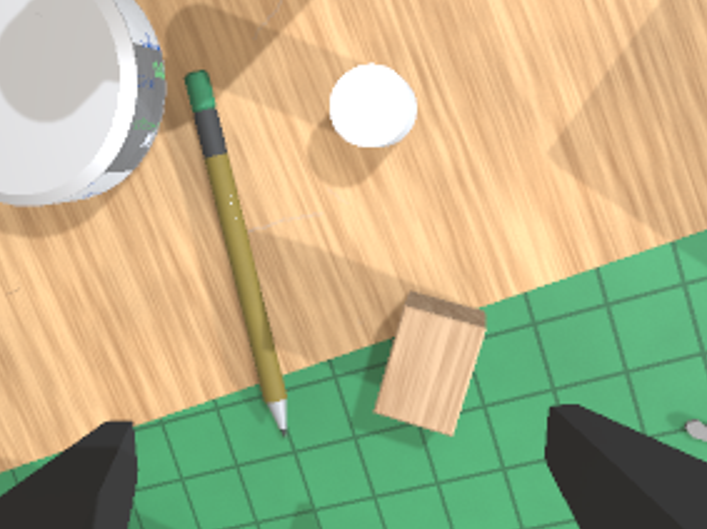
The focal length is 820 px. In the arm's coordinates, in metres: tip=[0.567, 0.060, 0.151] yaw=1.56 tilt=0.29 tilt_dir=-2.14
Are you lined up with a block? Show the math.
Block: pixel (430, 363)
Where the gripper would land: (416, 269)
Gap right in the picture ≈ 0.006 m
Gap up in the picture ≈ -0.026 m
Picture right, in the arm's axes = (cos(yaw), sin(yaw)) = (cos(1.56), sin(1.56)) = (0.011, 1.000)
Picture up, in the arm's axes = (-sin(yaw), cos(yaw)) = (-1.000, 0.011)
Move = gap right * picture right + gap up * picture up = 0.006 * (0.011, 1.000) + (-0.026) * (-1.000, 0.011) = (0.026, 0.006) m
Goal = tip + move = (0.567, 0.060) + (0.026, 0.006) = (0.593, 0.066) m
Length of the move = sqrt(0.026^2 + 0.006^2) = 0.027 m
Lined up (within 0.02 m)? 0.027 >= 0.02, so no
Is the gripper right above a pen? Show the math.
Pen: pixel (238, 243)
Where the gripper would land: (416, 269)
Gap right in the picture ≈ -0.062 m
Gap up in the picture ≈ 0.010 m
Picture right, in the arm's axes = (cos(yaw), sin(yaw)) = (cos(1.56), sin(1.56)) = (0.011, 1.000)
Picture up, in the arm's axes = (-sin(yaw), cos(yaw)) = (-1.000, 0.011)
Move = gap right * picture right + gap up * picture up = -0.062 * (0.011, 1.000) + 0.010 * (-1.000, 0.011) = (-0.011, -0.062) m
Goal = tip + move = (0.567, 0.060) + (-0.011, -0.062) = (0.556, -0.002) m
Length of the move = sqrt((-0.011)^2 + (-0.062)^2) = 0.063 m
Lined up (within 0.02 m)? 0.063 >= 0.02, so no
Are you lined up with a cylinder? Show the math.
Cylinder: pixel (373, 106)
Where the gripper would land: (416, 269)
Gap right in the picture ≈ -0.011 m
Gap up in the picture ≈ 0.055 m
Picture right, in the arm's axes = (cos(yaw), sin(yaw)) = (cos(1.56), sin(1.56)) = (0.011, 1.000)
Picture up, in the arm's axes = (-sin(yaw), cos(yaw)) = (-1.000, 0.011)
Move = gap right * picture right + gap up * picture up = -0.011 * (0.011, 1.000) + 0.055 * (-1.000, 0.011) = (-0.055, -0.010) m
Goal = tip + move = (0.567, 0.060) + (-0.055, -0.010) = (0.512, 0.050) m
Length of the move = sqrt((-0.055)^2 + (-0.010)^2) = 0.056 m
Lined up (within 0.02 m)? 0.056 >= 0.02, so no
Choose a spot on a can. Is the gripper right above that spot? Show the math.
Can: pixel (36, 78)
Where the gripper would land: (416, 269)
Gap right in the picture ≈ -0.121 m
Gap up in the picture ≈ 0.070 m
Picture right, in the arm's axes = (cos(yaw), sin(yaw)) = (cos(1.56), sin(1.56)) = (0.011, 1.000)
Picture up, in the arm's axes = (-sin(yaw), cos(yaw)) = (-1.000, 0.011)
Move = gap right * picture right + gap up * picture up = -0.121 * (0.011, 1.000) + 0.070 * (-1.000, 0.011) = (-0.071, -0.120) m
Goal = tip + move = (0.567, 0.060) + (-0.071, -0.120) = (0.496, -0.060) m
Length of the move = sqrt((-0.071)^2 + (-0.120)^2) = 0.139 m
Lined up (within 0.02 m)? 0.139 >= 0.02, so no
